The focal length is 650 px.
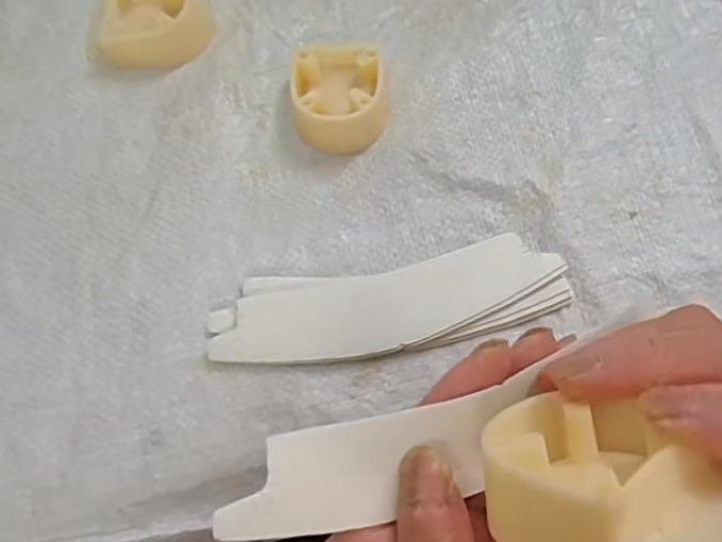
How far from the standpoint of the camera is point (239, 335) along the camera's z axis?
0.29 meters

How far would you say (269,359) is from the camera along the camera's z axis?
290 mm

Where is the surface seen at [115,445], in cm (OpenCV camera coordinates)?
(-10.4, 7.5, 28.5)

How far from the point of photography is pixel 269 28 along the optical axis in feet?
1.15

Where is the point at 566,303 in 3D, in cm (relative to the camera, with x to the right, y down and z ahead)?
(9.3, 1.5, 28.6)

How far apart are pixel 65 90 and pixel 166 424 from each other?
18.6cm

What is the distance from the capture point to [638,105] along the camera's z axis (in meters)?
0.32

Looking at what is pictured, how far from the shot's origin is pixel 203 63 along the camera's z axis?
0.34m

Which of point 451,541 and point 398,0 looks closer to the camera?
point 451,541

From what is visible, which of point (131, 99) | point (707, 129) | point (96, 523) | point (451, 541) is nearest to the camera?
point (451, 541)

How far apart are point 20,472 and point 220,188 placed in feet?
0.49

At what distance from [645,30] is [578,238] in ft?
0.42

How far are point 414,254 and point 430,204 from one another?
27 millimetres

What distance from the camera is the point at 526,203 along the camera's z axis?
30.3cm

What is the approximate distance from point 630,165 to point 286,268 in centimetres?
17.5

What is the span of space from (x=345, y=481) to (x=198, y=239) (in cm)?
17.5

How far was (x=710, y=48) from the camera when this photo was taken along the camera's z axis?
0.32 m

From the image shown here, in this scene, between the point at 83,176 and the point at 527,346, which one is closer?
the point at 527,346

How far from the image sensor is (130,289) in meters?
0.31

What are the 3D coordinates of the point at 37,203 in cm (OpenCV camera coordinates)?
(-15.7, -3.3, 32.9)

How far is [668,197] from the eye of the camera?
11.84 inches

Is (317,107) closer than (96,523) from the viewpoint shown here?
No

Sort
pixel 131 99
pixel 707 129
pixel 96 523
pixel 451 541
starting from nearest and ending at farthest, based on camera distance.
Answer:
1. pixel 451 541
2. pixel 96 523
3. pixel 707 129
4. pixel 131 99
